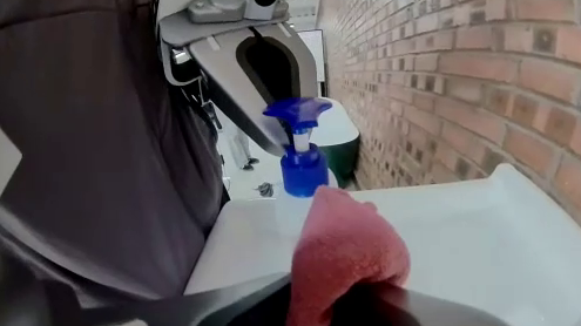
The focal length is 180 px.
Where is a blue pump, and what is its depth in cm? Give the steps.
Pixel: (303, 163)
Endpoints: (297, 99), (297, 196)
Span in the image = 196 - 99 = 97 px
Actual span ≈ 6.1 cm
Distance = focal length * actual span / span in the image = 180 * 6.1 / 97 = 11.3 cm
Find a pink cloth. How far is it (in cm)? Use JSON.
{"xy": [348, 246], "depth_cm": 7.7}
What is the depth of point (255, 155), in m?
2.345
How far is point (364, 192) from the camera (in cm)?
26.0
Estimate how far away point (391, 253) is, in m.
0.078
